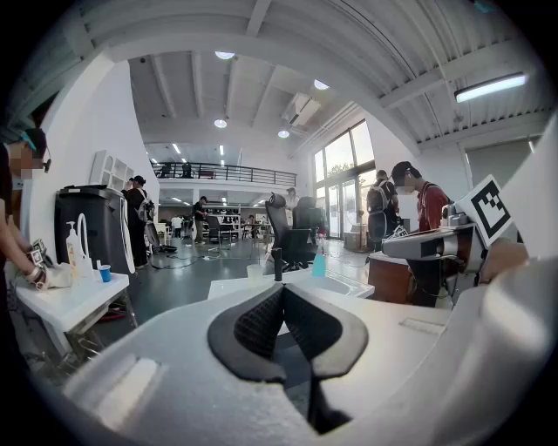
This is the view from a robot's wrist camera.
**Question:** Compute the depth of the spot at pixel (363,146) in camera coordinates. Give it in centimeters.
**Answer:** I'd estimate 373.8 cm.

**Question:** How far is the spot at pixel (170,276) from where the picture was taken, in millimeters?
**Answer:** Estimated at 1509 mm.

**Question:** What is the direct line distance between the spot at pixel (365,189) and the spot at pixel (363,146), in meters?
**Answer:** ~1.507 m

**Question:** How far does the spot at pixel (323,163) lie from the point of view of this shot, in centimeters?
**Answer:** Depth: 565.4 cm.

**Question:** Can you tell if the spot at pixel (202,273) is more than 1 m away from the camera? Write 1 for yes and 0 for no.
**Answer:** 1

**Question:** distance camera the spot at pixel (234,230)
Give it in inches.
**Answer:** I'd estimate 244.9 in.

